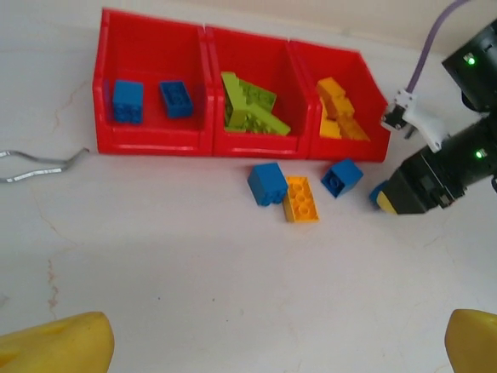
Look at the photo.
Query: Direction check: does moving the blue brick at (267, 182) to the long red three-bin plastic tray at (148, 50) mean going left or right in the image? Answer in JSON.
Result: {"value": "left"}
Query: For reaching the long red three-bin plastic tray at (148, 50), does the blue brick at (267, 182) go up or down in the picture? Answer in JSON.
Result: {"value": "up"}
